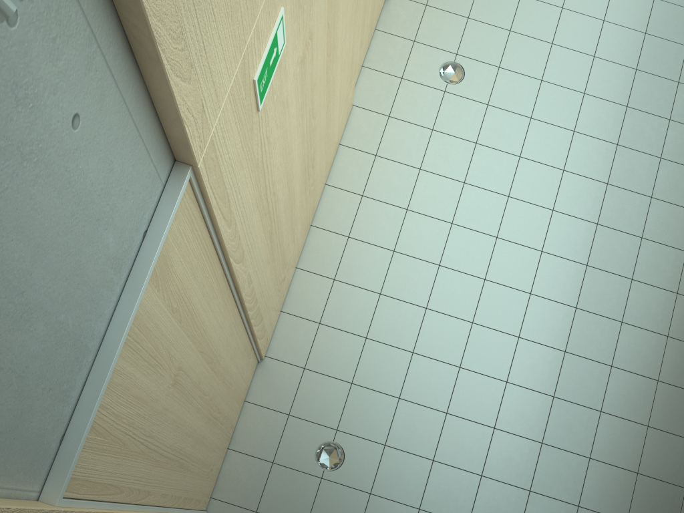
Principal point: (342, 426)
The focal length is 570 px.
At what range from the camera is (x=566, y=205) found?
3.96m

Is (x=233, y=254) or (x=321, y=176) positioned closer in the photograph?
(x=233, y=254)

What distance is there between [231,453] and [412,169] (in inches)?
91.4

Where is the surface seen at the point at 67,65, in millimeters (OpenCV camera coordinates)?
(-531, -696, 1095)

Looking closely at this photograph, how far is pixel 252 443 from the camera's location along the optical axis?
3597 mm

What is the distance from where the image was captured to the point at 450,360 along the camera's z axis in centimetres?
374

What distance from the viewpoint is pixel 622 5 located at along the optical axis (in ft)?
14.0

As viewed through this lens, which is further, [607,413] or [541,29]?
[541,29]

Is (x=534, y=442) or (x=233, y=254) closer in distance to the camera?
(x=233, y=254)

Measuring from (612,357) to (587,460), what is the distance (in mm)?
729

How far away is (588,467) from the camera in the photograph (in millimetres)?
3660

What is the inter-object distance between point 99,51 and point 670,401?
12.4 ft

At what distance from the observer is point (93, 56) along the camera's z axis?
116 centimetres

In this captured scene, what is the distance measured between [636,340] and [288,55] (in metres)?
2.86

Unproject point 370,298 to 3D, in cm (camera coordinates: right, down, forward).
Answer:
(19, -86, 379)

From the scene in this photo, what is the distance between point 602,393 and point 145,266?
3128 millimetres

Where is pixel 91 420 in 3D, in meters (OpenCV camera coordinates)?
(-0.68, -0.02, 1.55)

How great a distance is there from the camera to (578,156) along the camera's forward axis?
13.2 feet

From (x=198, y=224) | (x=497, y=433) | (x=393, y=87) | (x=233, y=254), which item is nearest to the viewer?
(x=198, y=224)

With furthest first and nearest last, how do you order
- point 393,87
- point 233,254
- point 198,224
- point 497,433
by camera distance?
point 393,87 → point 497,433 → point 233,254 → point 198,224

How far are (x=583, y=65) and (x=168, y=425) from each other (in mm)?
4076

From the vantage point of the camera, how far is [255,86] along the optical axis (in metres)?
1.93

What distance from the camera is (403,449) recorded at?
3.63m
